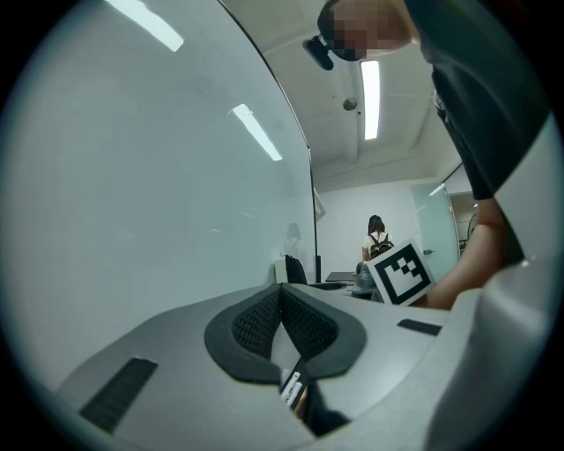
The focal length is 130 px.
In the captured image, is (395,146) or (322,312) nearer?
(322,312)

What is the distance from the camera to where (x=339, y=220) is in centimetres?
268.2

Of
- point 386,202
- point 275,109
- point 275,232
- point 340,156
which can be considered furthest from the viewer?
point 340,156

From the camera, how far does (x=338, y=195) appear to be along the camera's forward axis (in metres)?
2.845

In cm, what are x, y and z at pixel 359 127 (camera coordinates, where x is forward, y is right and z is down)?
(216.6, 159.4, -200.6)

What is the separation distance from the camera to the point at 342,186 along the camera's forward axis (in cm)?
286.3

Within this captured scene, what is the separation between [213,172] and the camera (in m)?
0.127

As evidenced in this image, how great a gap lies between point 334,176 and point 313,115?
4.982ft

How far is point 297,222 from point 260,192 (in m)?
0.182

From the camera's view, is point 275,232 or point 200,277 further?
point 275,232

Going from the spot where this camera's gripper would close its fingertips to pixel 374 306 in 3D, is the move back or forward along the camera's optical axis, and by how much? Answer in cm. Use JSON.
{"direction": "back", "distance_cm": 5.3}

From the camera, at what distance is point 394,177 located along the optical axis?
2.310 m

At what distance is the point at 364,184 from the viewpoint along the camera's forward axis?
262.4cm

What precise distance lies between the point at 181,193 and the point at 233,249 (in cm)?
8.1

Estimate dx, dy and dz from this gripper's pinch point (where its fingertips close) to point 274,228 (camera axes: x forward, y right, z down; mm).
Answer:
(131, -22, -45)

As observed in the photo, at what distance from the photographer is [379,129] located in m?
2.080

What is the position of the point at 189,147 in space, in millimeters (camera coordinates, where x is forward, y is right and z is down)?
(99, -87, -71)

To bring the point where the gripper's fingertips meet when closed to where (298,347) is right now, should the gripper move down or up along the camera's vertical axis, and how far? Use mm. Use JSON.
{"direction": "down", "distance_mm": 36}

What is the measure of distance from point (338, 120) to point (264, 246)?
2.855m

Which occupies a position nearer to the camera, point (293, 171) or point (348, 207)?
point (293, 171)

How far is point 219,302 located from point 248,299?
0.018 metres

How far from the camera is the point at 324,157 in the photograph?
292.2 cm

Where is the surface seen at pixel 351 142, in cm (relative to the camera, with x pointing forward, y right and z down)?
(244.1, 150.6, -178.5)

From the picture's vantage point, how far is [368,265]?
5.03 inches

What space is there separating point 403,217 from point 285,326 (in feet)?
10.142

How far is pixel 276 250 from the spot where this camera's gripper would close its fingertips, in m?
0.130

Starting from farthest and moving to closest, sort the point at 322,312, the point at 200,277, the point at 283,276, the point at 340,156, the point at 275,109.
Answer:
the point at 340,156, the point at 275,109, the point at 283,276, the point at 200,277, the point at 322,312
